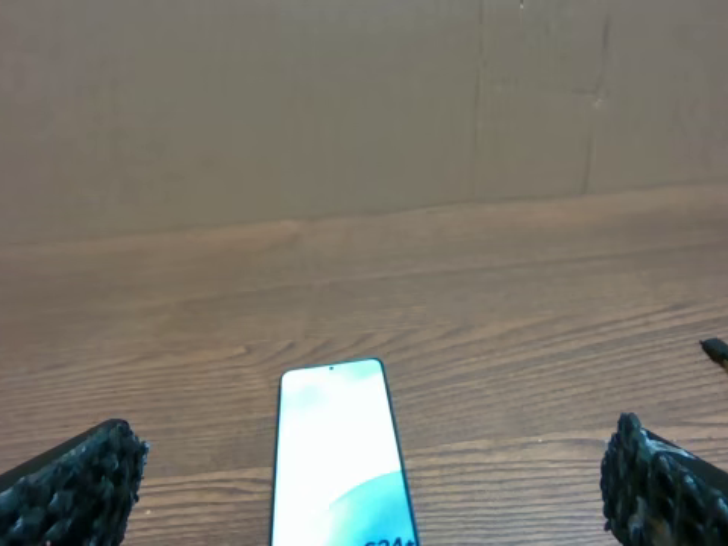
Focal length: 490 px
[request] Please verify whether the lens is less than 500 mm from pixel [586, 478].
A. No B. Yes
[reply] B
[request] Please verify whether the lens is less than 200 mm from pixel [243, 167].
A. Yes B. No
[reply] B
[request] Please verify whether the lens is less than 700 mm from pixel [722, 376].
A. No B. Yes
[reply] B
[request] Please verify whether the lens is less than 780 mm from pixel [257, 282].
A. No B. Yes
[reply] B
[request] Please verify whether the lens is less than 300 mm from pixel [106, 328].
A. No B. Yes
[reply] A
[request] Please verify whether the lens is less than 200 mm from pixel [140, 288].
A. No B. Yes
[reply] A
